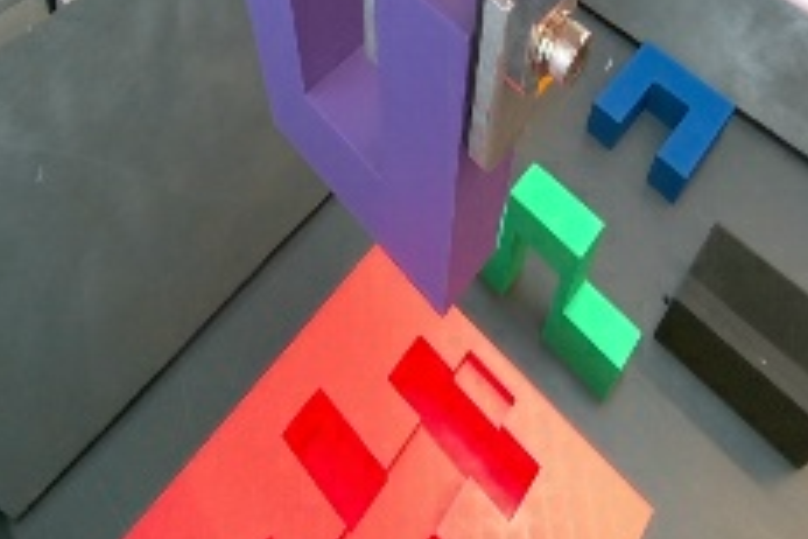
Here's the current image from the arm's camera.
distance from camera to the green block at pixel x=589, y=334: 39.8 cm
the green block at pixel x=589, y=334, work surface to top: 4.5 cm
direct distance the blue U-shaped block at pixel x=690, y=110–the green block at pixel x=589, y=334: 23.3 cm
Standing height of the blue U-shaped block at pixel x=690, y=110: 3.1 cm
